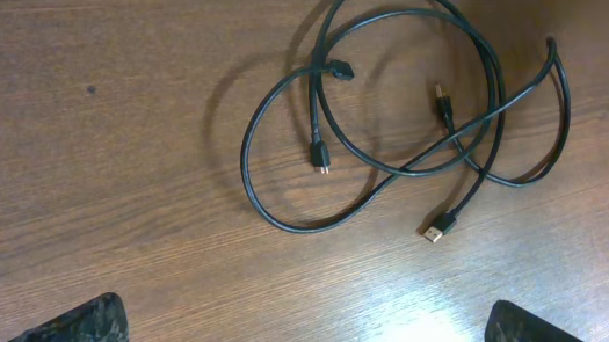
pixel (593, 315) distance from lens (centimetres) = 40.3
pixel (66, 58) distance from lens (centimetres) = 26.7
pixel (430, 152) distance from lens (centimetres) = 33.8
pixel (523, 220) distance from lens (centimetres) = 37.9
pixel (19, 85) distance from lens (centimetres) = 25.7
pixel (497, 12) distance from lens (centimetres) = 38.3
